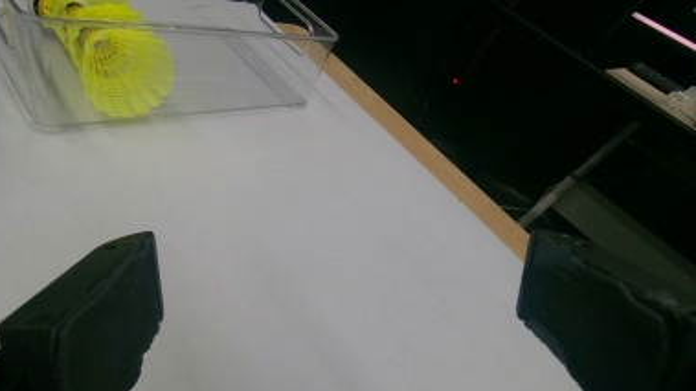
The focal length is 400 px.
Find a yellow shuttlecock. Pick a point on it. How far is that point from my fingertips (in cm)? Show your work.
Where the fingertips would meet: pixel (337, 250), depth: about 11.2 cm
Yellow shuttlecock: pixel (122, 57), depth: about 25.3 cm
Forward = object depth - fingertip depth = 25.3 - 11.2 = 14.1 cm
Right of the fingertips: about -12.6 cm
Down from the fingertips: about -11.3 cm
Straight-line distance = sqrt(forward^2 + right^2 + down^2) = sqrt(14.1^2 + (-12.6)^2 + (-11.3)^2) = 22.0 cm
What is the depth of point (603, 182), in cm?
140.8
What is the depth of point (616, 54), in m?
1.29
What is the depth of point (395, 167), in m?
0.41
